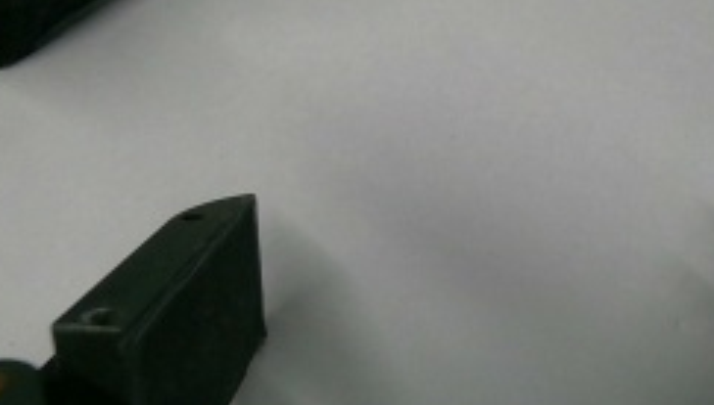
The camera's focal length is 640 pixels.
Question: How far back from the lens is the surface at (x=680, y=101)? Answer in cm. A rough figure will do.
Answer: 12

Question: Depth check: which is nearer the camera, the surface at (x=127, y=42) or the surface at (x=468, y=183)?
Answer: surface at (x=468, y=183)

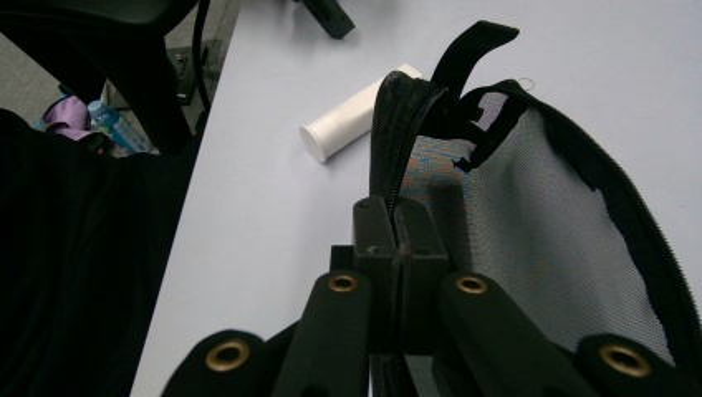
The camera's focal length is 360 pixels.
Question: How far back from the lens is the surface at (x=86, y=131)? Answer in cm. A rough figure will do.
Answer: 140

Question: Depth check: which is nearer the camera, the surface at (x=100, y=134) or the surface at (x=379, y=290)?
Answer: surface at (x=379, y=290)

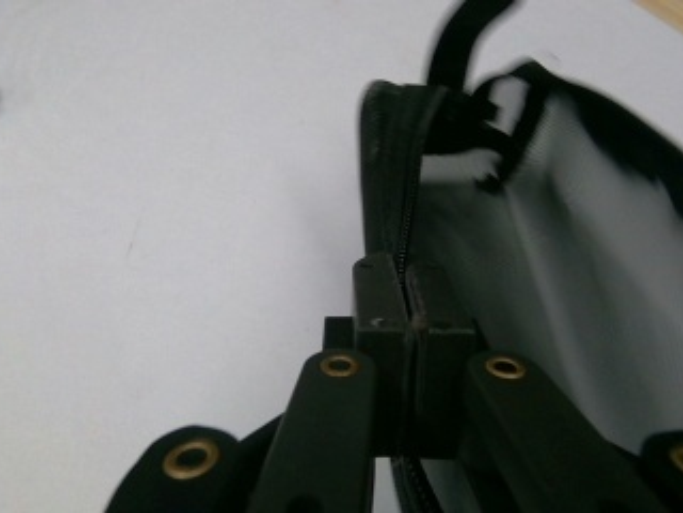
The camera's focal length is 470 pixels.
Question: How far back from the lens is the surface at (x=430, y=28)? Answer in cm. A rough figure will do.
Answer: 27

